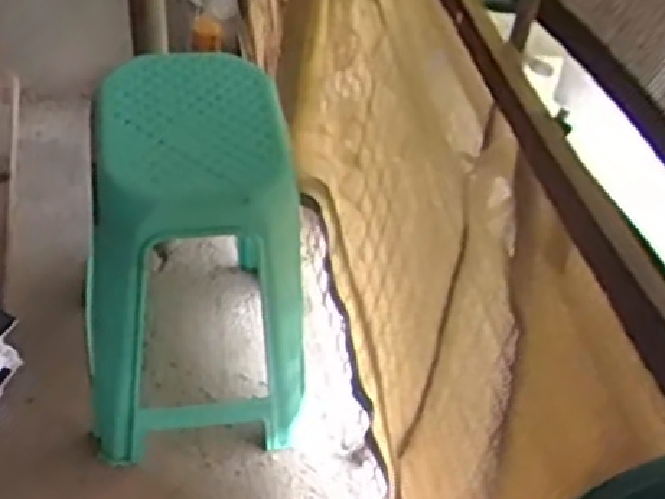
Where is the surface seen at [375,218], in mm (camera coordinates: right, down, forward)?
(75, -54, 1604)

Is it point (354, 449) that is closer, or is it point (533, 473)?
point (533, 473)

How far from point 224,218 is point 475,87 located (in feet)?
1.448

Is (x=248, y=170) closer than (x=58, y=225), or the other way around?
(x=248, y=170)

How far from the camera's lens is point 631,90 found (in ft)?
2.802

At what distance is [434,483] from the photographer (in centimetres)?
130.6

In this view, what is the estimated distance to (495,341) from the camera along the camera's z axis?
109.0 cm

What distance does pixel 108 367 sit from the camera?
1.530 meters

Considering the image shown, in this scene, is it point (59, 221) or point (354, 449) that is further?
point (59, 221)

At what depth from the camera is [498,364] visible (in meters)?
1.099

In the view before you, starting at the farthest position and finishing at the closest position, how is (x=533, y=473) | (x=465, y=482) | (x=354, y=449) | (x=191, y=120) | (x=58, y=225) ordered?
1. (x=58, y=225)
2. (x=354, y=449)
3. (x=191, y=120)
4. (x=465, y=482)
5. (x=533, y=473)

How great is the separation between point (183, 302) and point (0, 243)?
1.327 ft

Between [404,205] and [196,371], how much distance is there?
639 millimetres

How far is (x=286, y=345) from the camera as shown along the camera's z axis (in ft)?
5.178

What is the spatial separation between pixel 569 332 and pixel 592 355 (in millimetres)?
49

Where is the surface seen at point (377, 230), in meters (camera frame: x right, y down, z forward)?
(0.077, -0.034, 1.594)

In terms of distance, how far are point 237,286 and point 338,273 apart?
30.4cm

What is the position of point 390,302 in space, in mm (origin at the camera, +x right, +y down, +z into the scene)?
(96, 88, 1541)

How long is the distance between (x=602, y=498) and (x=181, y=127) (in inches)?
44.01

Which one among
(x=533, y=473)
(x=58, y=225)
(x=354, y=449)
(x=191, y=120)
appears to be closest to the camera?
(x=533, y=473)

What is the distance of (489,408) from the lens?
1.145 meters

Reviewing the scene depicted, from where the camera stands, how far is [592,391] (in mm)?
848

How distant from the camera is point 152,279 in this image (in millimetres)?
1967
